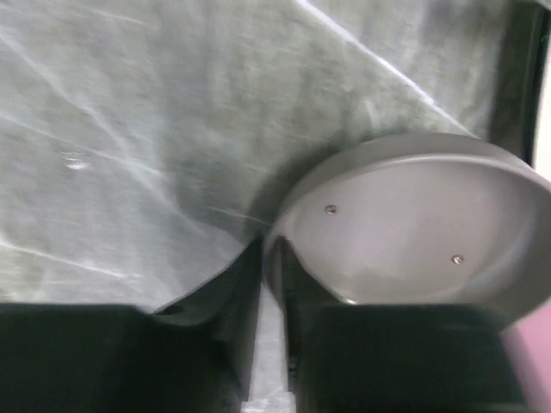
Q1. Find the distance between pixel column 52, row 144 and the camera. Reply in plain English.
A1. 107 mm, roughly.

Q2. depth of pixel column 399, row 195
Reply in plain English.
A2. I'd estimate 130 mm.

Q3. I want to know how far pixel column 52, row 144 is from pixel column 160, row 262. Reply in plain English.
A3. My estimate is 62 mm.

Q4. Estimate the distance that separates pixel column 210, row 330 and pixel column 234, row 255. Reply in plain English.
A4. 94 mm or so.

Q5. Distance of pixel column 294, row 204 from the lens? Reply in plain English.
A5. I'd say 120 mm.

